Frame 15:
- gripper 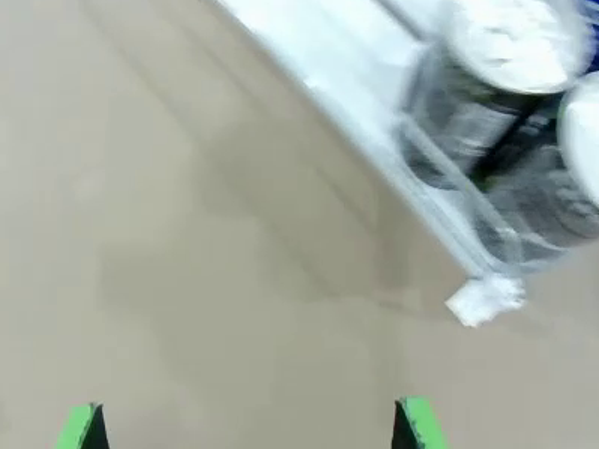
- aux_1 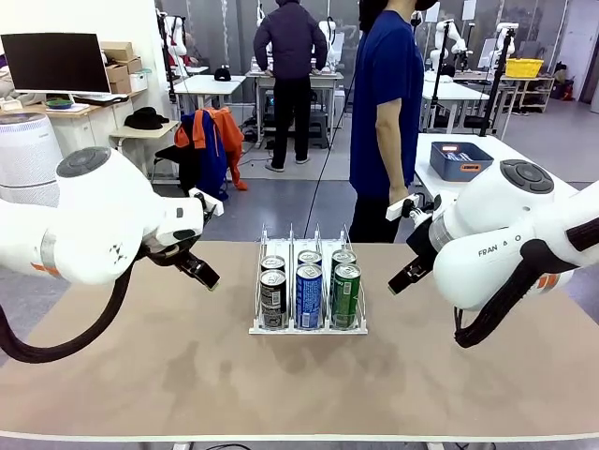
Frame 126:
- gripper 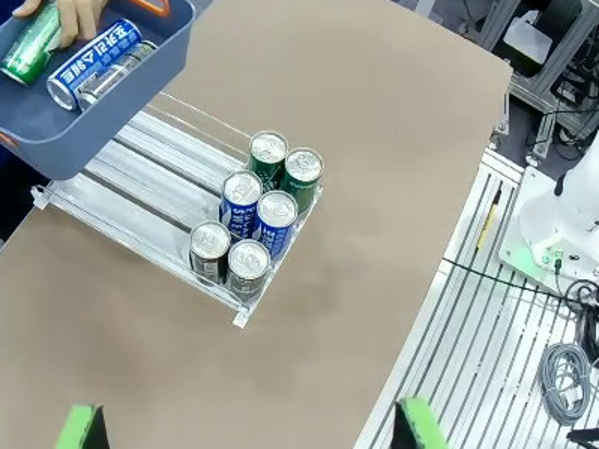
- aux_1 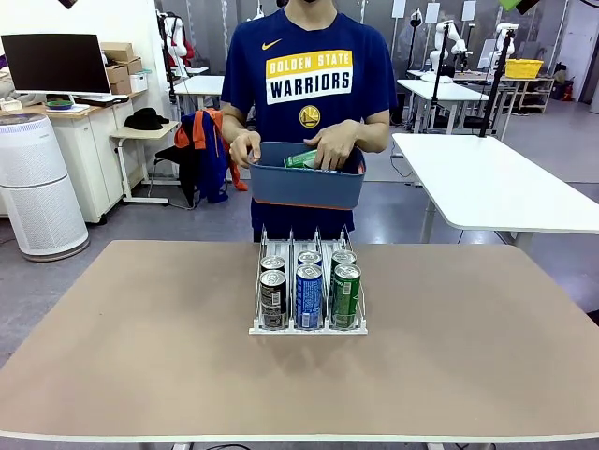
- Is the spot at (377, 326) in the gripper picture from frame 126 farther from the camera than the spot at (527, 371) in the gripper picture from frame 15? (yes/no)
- yes
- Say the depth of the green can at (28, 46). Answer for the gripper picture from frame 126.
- 580 millimeters
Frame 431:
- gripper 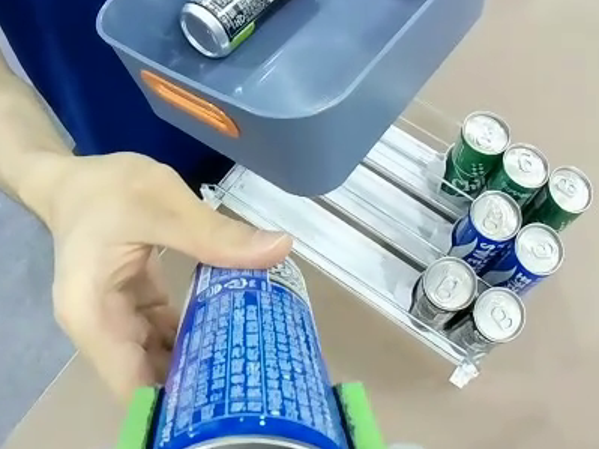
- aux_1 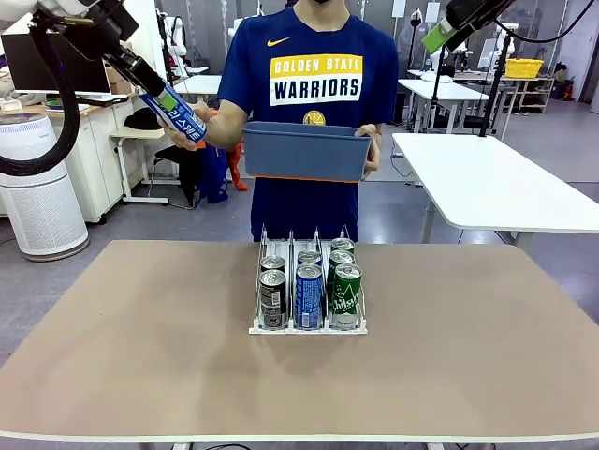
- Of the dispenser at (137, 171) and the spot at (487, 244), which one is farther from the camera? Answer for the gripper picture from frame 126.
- the spot at (487, 244)
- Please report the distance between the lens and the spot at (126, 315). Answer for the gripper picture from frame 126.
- 728 millimeters
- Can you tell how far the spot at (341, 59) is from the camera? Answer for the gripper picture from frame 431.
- 417 millimeters
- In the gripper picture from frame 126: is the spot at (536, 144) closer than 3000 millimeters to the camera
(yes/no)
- yes
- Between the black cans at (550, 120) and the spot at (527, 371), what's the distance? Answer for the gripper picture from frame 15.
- 151 millimeters
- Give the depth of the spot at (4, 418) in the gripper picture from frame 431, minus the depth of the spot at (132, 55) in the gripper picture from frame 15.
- 1100 millimeters
